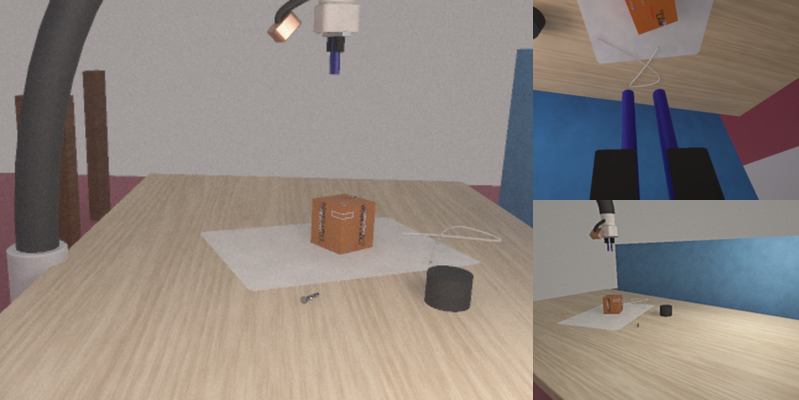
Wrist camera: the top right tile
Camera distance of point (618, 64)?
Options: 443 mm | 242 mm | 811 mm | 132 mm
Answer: 443 mm
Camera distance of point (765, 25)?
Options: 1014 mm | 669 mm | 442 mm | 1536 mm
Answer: 442 mm
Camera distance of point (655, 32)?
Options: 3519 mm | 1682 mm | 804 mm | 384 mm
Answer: 384 mm
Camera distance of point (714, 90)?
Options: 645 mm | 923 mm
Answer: 645 mm
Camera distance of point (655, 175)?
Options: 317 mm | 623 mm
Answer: 623 mm
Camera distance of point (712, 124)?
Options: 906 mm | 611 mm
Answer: 906 mm
